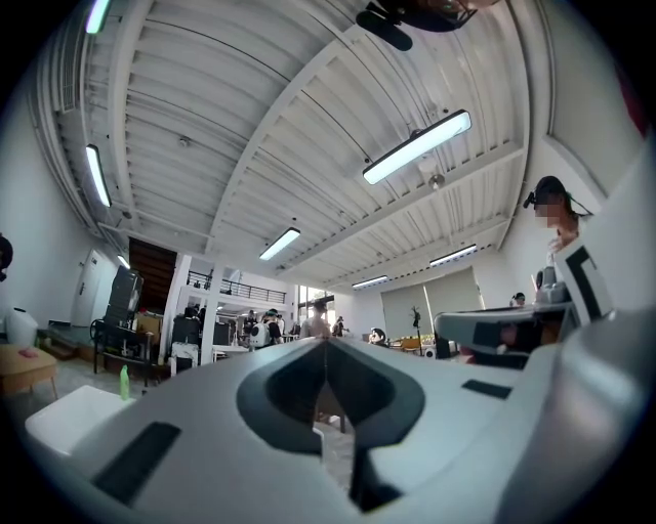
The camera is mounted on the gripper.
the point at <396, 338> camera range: 4.87 m
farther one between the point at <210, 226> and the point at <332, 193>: the point at <210, 226>
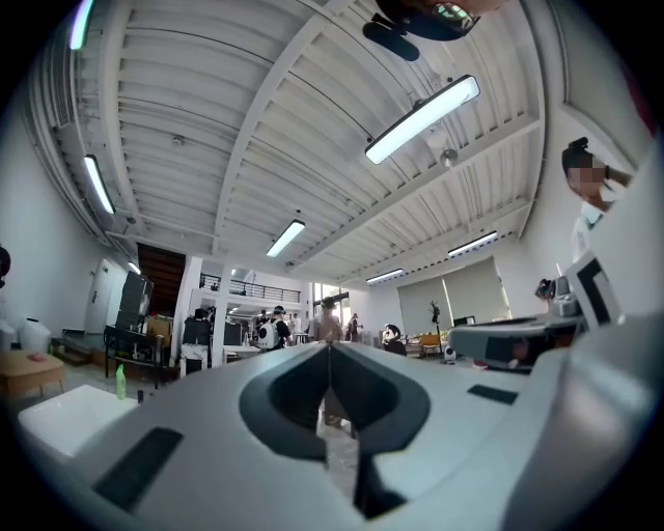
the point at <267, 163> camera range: 1.53 m
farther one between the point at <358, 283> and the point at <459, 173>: the point at <358, 283>
